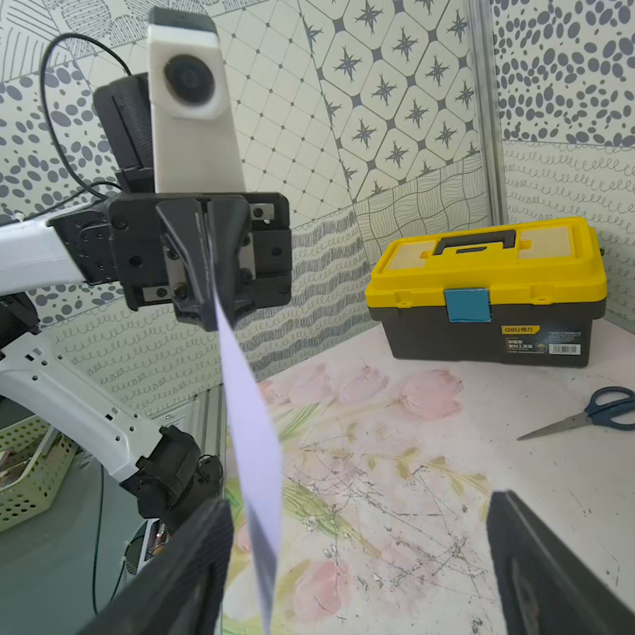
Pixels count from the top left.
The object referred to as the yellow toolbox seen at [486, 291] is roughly 34.9 centimetres long.
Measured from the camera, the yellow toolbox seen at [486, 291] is 52.9 centimetres away.
